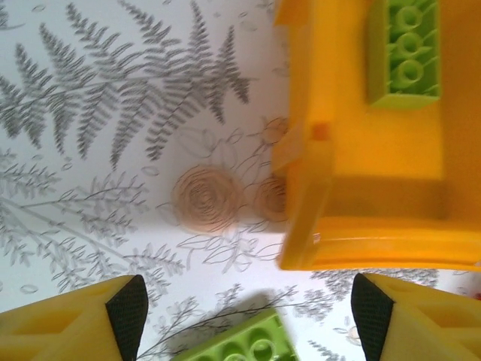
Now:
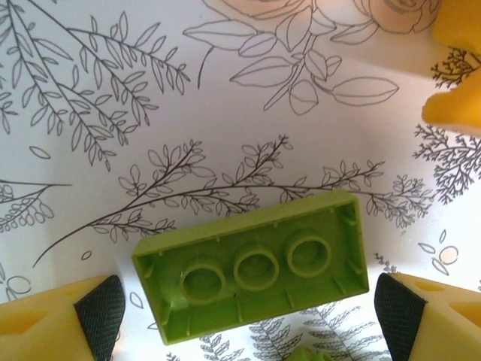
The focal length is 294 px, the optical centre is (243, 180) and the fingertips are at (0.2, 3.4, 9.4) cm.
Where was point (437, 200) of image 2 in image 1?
[335, 299]
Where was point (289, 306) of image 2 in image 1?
out of view
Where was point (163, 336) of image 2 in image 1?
out of view
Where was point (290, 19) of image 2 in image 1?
[227, 228]
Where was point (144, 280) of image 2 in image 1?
out of view
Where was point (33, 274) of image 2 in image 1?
out of view
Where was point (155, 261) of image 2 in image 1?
out of view
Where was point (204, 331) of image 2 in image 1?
out of view
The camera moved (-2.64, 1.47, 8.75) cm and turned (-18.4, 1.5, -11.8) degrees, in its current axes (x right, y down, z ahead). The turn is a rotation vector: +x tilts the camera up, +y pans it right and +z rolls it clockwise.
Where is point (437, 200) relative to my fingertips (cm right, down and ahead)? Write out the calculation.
Same point in image 1: (335, 299)
Lens distortion: small
Corrected for the turn = (335, 299) rotated by (18.4, -1.5, 11.8) degrees = (305, 213)
Parallax in x = 305 - 437 = -132 px
Pixels from centre = 305 - 243 = 62 px
Depth = (focal length * move right - pixels from centre * move ahead) / parallax = (294 * (-2.64) - 62 * 8.75) / (-132) = (-776.16 - 542.5) / (-132) = -1318.66 / (-132) = 10.0 cm
Right of the camera = (x - centre x) * depth / focal length = (437 - 243) * 10.0 / 294 = 6.6 cm
Down from the camera = (y - centre y) * depth / focal length = (200 - 180) * 10.0 / 294 = 0.7 cm
From the fingertips = (right, down, depth) - fingertips = (6.6, 0.7, 10.0) - (0.2, 3.4, 9.4) = (6.4, -2.7, 0.6) cm
Is that point where the fingertips would close? no
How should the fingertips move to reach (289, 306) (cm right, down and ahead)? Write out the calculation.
Same point in image 1: out of view, so can't triangulate
Depth ~ 9.1 cm
Right of the camera = (x - centre x) * depth / focal length = (289 - 243) * 9.1 / 294 = 1.4 cm
Down from the camera = (y - centre y) * depth / focal length = (306 - 180) * 9.1 / 294 = 3.9 cm
From the fingertips = (right, down, depth) - fingertips = (1.4, 3.9, 9.1) - (0.2, 3.4, 9.4) = (1.2, 0.5, -0.3) cm
Is that point where the fingertips would close? yes
